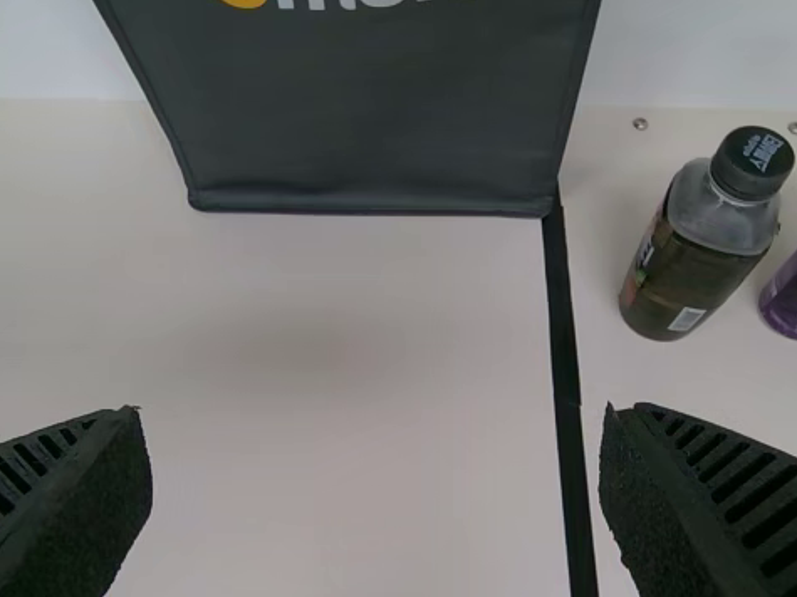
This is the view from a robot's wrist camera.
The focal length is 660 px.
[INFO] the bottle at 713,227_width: 66 mm
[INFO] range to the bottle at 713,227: 382 mm
